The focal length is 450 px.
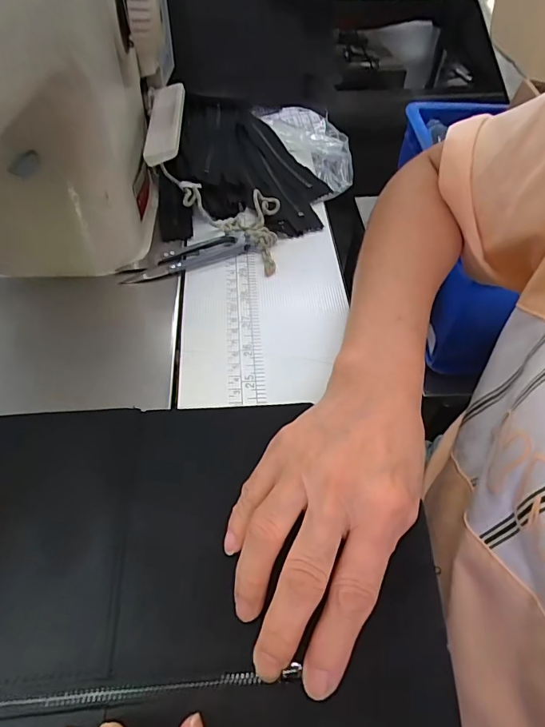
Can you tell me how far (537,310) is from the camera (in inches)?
10.93

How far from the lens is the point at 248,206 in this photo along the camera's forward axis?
0.391 metres

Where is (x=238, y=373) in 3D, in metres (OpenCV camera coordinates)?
(-0.022, 0.006, 0.285)

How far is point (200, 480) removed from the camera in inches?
9.59

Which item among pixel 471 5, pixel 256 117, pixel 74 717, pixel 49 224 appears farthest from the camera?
pixel 471 5

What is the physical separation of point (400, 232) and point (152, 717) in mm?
289

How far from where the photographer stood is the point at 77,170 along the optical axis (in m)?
0.278

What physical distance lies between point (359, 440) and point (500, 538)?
106mm

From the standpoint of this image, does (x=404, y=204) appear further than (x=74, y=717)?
Yes

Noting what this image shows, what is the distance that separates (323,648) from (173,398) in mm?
155

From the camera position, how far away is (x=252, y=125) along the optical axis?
46.3cm

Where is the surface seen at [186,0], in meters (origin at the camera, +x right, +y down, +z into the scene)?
(-0.085, -0.358, 0.444)

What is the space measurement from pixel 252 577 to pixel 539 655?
158mm

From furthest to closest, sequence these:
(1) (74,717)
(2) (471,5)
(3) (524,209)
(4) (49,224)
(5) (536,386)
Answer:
1. (2) (471,5)
2. (4) (49,224)
3. (3) (524,209)
4. (5) (536,386)
5. (1) (74,717)

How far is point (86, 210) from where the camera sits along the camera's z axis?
0.298 meters

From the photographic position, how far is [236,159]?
0.426 m

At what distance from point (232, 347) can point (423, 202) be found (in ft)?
0.535

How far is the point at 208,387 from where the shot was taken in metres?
0.277

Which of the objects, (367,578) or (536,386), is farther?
(536,386)

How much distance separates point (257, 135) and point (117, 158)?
0.199 metres

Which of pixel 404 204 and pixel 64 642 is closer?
pixel 64 642

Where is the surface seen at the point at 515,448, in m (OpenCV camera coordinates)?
(0.121, 0.042, 0.224)

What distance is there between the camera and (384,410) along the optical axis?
0.222 m
